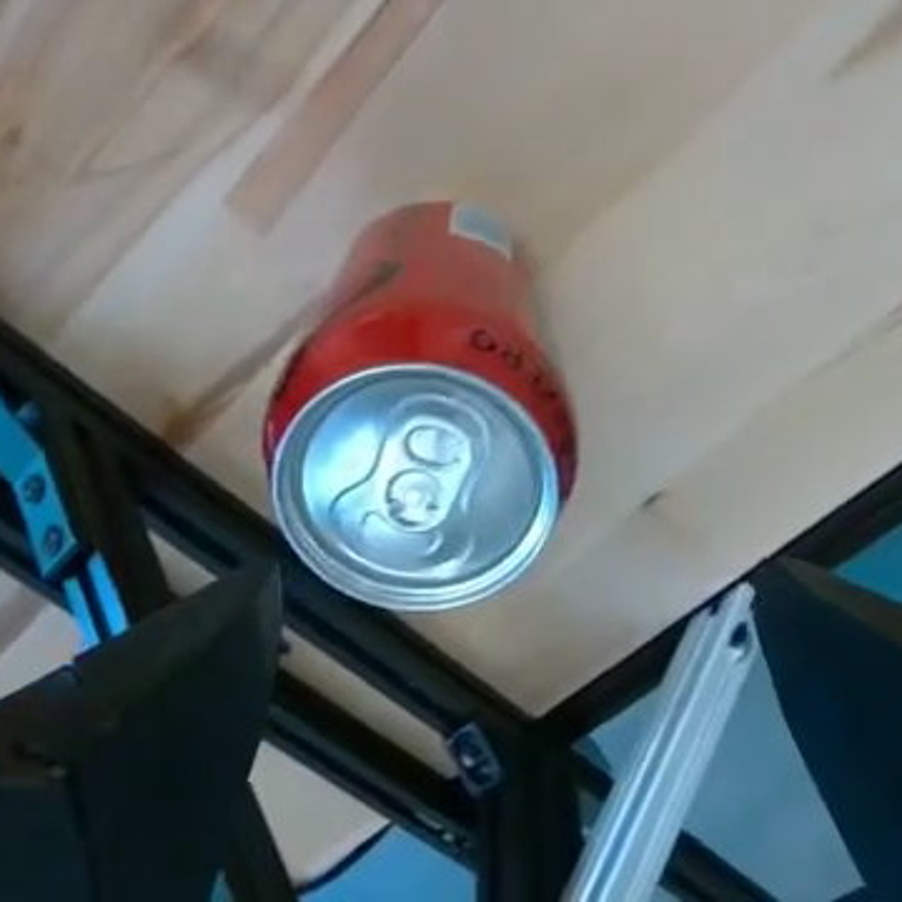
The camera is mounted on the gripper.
How far should I advance the hand so its fingertips are level with the red can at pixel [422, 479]? Answer in centimeters. -> 4.2
Where is the red can left-right relative to the gripper fingers, and how far? Answer in centimeters. Use signs: + is right. -> -1.6
